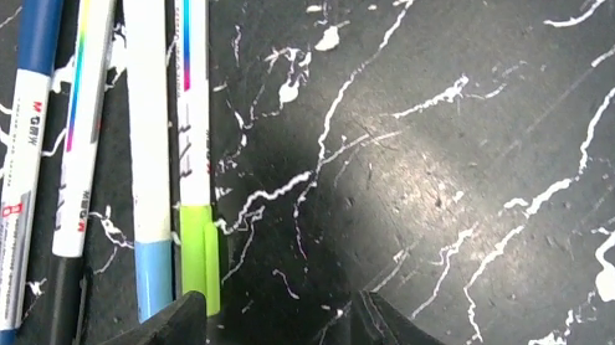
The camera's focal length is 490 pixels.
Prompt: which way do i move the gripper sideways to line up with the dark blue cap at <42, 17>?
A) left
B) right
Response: A

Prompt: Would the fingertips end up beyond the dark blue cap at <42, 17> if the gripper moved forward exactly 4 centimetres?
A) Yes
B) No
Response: B

